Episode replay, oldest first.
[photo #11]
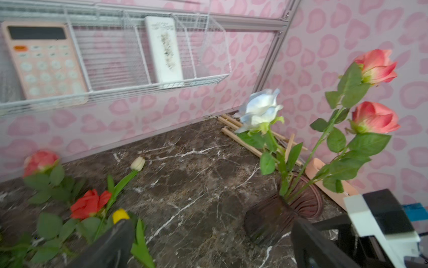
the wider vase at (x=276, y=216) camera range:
0.384 m.
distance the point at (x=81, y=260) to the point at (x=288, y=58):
0.840 m.
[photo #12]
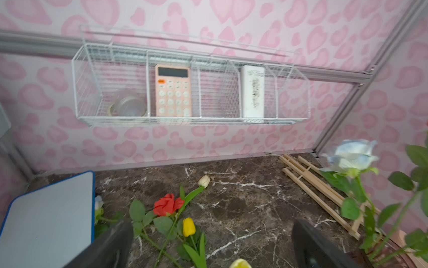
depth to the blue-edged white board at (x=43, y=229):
0.426 m.
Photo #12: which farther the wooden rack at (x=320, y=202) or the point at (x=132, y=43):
The wooden rack at (x=320, y=202).
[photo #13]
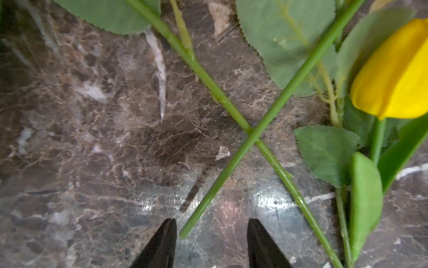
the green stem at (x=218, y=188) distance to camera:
0.116 m.
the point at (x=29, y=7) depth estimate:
0.079 m.
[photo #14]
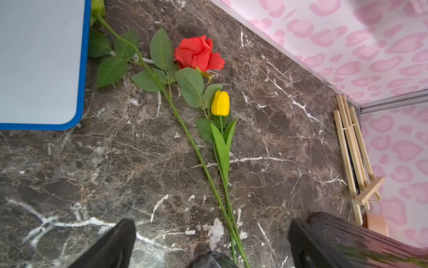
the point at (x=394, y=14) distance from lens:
0.386 m.
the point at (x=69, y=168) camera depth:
0.211 m.
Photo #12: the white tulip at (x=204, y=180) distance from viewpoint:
0.597 m.
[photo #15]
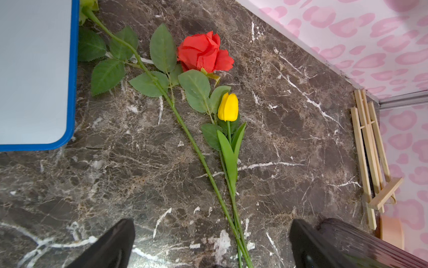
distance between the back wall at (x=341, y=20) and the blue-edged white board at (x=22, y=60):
0.565 m.
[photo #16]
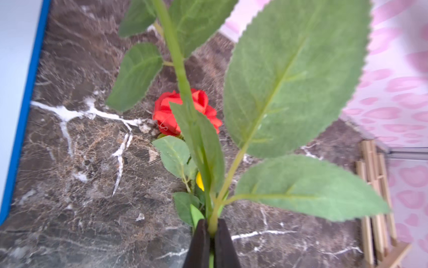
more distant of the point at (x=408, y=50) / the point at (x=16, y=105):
The point at (x=408, y=50).
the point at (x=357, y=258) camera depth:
0.459 m.
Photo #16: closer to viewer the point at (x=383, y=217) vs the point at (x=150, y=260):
The point at (x=150, y=260).
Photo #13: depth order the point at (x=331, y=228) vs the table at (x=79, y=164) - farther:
The point at (x=331, y=228).
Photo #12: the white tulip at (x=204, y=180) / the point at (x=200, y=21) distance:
0.456 m.
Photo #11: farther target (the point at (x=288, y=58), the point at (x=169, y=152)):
The point at (x=288, y=58).
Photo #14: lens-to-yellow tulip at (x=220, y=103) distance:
0.305 m.
